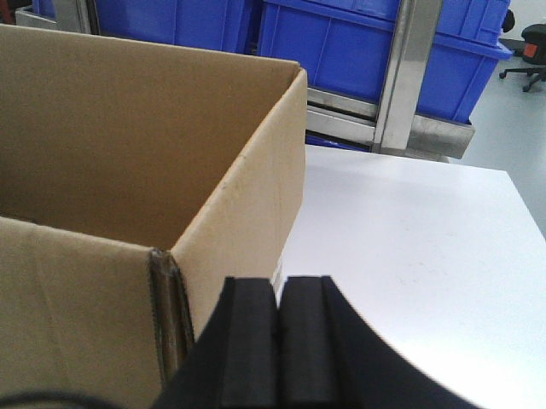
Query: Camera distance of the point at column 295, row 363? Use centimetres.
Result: 7.8 centimetres
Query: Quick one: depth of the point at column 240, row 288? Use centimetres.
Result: 10.2 centimetres
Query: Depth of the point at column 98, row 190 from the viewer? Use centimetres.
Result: 49.4 centimetres
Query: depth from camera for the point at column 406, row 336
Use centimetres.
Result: 45.5 centimetres
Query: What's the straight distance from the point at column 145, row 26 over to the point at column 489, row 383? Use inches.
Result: 33.0 inches
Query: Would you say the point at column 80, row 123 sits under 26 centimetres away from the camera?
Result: No
